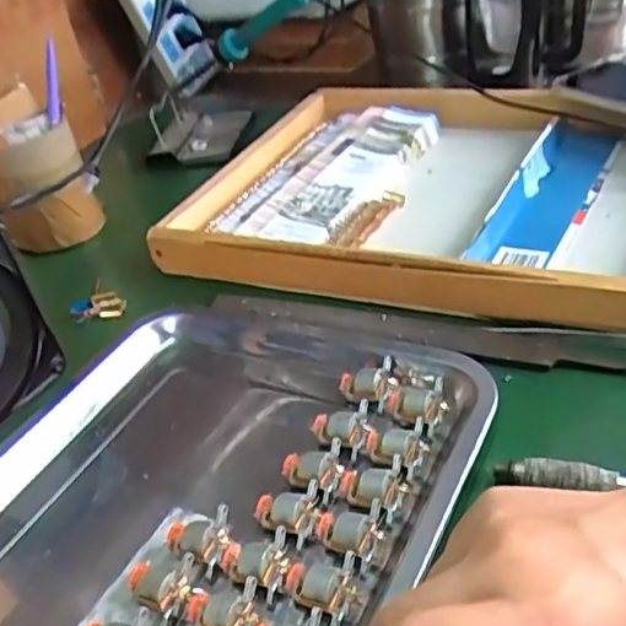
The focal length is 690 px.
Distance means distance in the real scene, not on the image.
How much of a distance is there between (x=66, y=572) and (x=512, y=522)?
1.540 ft

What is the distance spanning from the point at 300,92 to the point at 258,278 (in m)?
0.537

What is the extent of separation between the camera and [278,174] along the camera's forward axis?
0.637m

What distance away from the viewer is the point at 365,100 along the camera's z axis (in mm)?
750

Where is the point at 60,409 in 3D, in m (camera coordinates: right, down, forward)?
(-0.178, 0.068, 0.487)

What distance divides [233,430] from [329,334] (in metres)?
0.086

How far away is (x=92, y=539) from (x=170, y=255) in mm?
246

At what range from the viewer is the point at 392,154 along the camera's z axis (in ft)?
2.090

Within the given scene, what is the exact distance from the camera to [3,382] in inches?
18.19

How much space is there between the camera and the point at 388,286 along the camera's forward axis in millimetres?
468

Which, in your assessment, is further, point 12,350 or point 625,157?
point 625,157

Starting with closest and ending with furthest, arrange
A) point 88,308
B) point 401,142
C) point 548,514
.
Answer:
point 548,514 < point 88,308 < point 401,142

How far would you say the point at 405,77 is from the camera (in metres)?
0.935

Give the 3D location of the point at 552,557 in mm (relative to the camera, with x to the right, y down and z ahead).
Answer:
(72, 73, 199)

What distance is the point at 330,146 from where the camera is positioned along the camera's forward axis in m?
0.658

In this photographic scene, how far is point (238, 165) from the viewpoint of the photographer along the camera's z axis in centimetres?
64.9

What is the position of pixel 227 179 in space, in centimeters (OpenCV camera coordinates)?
(-7.8, -12.1, 63.7)

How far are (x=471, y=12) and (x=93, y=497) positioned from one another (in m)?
0.663

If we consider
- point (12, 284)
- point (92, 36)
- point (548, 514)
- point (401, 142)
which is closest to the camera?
point (548, 514)

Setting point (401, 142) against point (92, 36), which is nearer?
point (401, 142)

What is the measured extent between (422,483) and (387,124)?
430 millimetres

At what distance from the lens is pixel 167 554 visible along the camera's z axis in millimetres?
337

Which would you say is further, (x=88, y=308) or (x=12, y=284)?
(x=88, y=308)
